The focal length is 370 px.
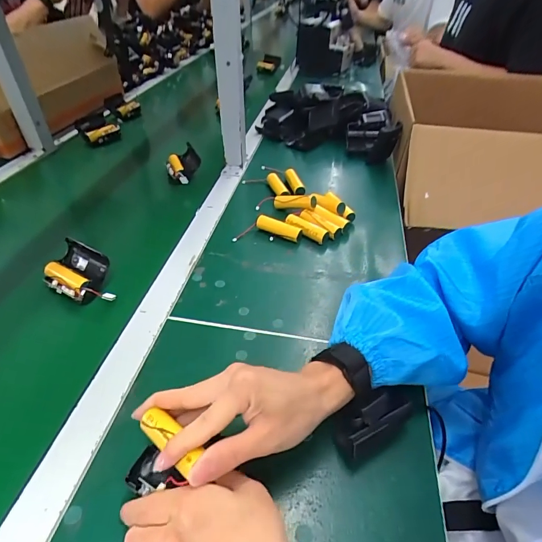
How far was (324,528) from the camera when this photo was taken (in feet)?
0.942

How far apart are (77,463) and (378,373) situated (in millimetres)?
275

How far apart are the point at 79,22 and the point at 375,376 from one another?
115.1 centimetres

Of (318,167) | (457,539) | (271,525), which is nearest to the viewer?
(271,525)

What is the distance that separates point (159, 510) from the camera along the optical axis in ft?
0.838

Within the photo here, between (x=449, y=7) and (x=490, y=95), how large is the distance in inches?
35.74

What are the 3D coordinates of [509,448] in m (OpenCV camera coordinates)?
(0.196, 0.146, 0.302)

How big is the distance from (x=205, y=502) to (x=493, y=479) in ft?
0.780

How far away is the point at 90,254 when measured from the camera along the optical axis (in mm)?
482

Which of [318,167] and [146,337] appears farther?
[318,167]

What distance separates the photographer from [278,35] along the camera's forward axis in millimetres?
2109

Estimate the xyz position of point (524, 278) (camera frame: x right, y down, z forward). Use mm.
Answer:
(208, 6, 302)

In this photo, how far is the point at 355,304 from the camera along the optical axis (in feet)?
1.169

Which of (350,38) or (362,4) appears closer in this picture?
(350,38)

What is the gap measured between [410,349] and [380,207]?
1.274 ft

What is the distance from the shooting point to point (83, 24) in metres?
0.987

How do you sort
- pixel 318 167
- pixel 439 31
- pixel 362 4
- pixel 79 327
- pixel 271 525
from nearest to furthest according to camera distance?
pixel 271 525 → pixel 79 327 → pixel 318 167 → pixel 439 31 → pixel 362 4

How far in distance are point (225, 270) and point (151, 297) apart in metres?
0.105

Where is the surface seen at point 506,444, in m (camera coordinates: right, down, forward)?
(0.198, 0.146, 0.309)

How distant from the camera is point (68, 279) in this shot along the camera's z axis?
0.472 meters

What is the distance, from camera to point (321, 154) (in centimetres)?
83.0

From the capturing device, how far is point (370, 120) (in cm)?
82.5

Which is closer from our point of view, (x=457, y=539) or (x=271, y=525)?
(x=271, y=525)
